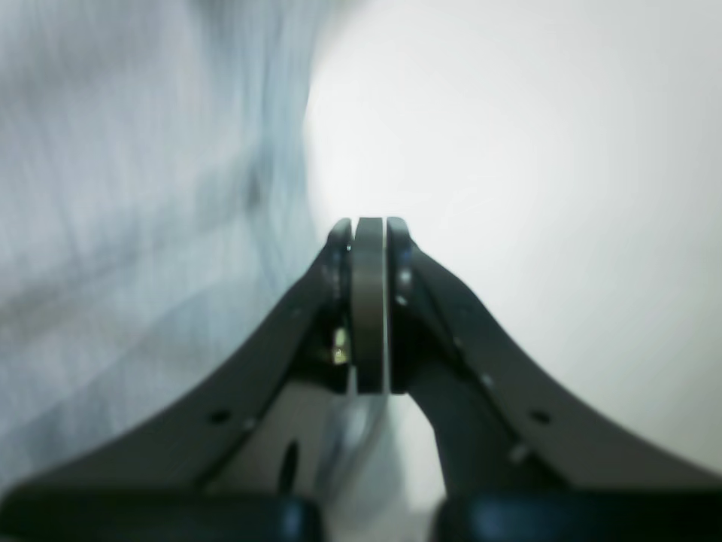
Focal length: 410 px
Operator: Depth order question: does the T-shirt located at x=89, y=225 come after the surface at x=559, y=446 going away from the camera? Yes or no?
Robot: Yes.
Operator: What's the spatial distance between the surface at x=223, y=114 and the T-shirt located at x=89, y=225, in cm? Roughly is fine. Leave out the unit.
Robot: 7
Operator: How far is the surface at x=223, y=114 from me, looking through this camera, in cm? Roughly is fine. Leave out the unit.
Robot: 17
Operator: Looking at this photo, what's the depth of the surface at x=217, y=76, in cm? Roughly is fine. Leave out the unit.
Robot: 17
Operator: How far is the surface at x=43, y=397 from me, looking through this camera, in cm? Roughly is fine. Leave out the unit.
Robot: 16
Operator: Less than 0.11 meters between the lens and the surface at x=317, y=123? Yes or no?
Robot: No.
